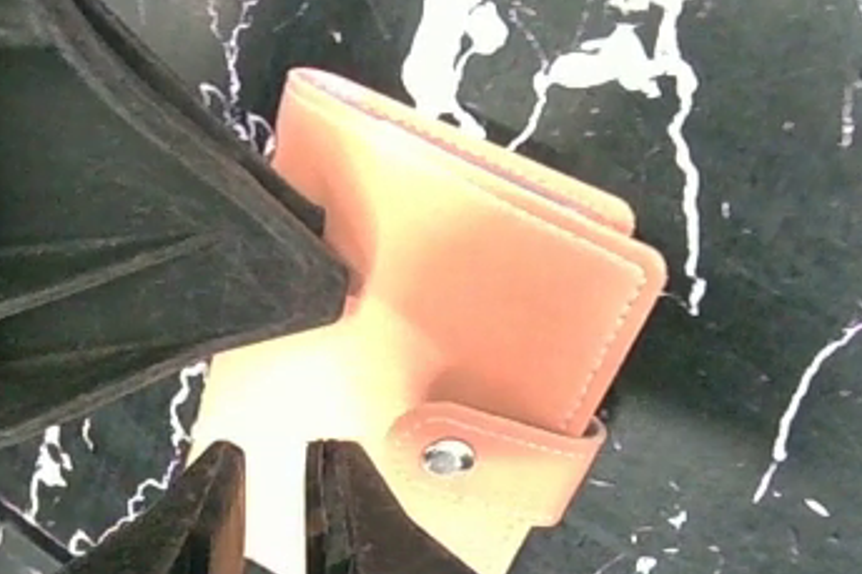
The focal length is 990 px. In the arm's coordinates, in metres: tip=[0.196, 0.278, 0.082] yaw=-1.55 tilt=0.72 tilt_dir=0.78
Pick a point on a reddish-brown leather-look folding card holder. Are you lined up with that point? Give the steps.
Reddish-brown leather-look folding card holder: pixel (507, 287)
Going straight down, the gripper lands at: (414, 350)
Gap right in the image: about 0.017 m
Gap up in the image: about 0.016 m
Image right, in the arm's axes = (cos(yaw), sin(yaw)) = (cos(-1.55), sin(-1.55)) = (0.021, -1.000)
Image up, in the arm's axes = (-sin(yaw), cos(yaw)) = (1.000, 0.021)
Move = gap right * image right + gap up * image up = 0.017 * (0.021, -1.000) + 0.016 * (1.000, 0.021) = (0.016, -0.017) m
Goal = tip + move = (0.196, 0.278) + (0.016, -0.017) = (0.212, 0.261) m
Distance to move = sqrt(0.016^2 + (-0.017)^2) = 0.023 m
Lined up (within 0.02 m)? 0.023 >= 0.02, so no
